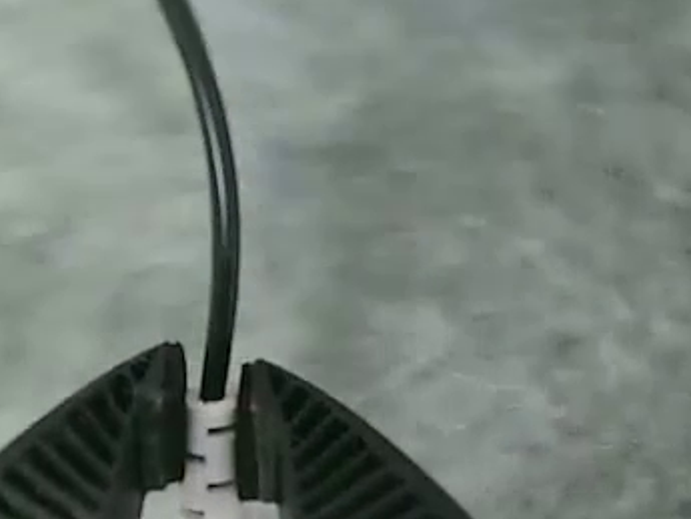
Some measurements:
Say the depth of the spot at 559,161.

16.4 cm

Between the spot at 289,437 and the spot at 569,141, which is further from where the shot was taken?

the spot at 569,141

How far would I have to move to get from the spot at 559,161 to the spot at 569,141 in a straight line?

0.4 cm

Using depth, how far is the spot at 289,437 from the spot at 515,19?

8.9 cm

Taking 23 cm as the threshold, is the spot at 515,19 beyond it from the camera? (Y/N)

N

